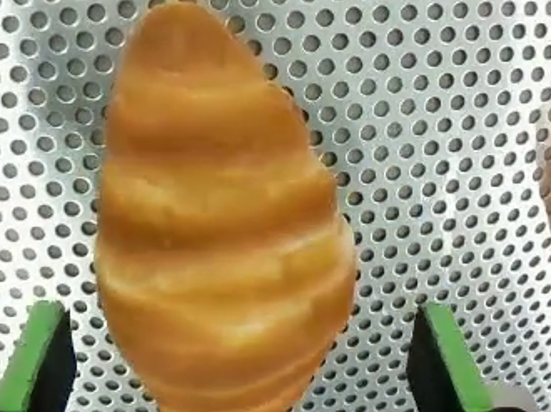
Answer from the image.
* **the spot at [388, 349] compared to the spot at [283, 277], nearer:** the spot at [283, 277]
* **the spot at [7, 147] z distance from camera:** 15.9 centimetres
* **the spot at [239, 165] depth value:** 13.2 centimetres
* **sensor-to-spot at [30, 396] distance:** 10.0 centimetres
